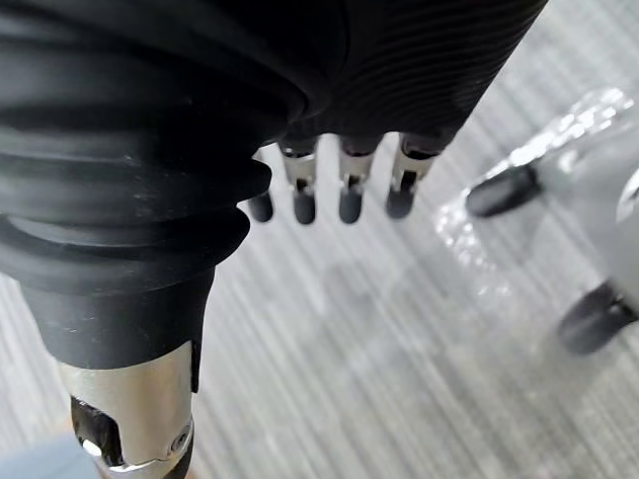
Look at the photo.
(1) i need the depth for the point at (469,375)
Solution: 56.5 cm
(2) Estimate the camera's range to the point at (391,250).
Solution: 60.4 cm
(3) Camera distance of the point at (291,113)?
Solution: 6.8 cm
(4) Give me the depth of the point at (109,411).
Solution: 7.9 cm
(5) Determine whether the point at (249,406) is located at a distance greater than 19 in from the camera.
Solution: Yes
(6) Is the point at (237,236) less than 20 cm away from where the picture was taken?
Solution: Yes
